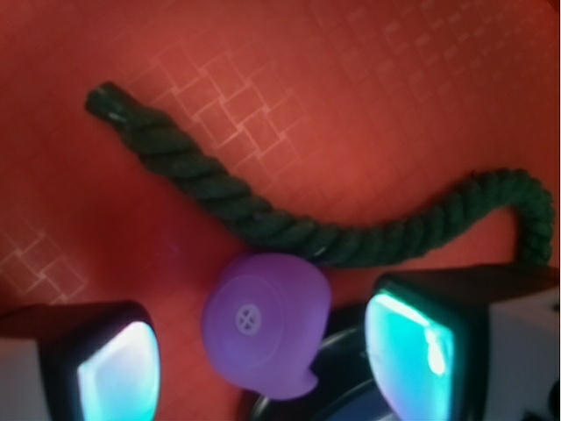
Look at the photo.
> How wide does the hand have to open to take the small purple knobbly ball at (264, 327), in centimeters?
About 2.9 cm
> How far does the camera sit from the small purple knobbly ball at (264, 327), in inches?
About 2.4 in
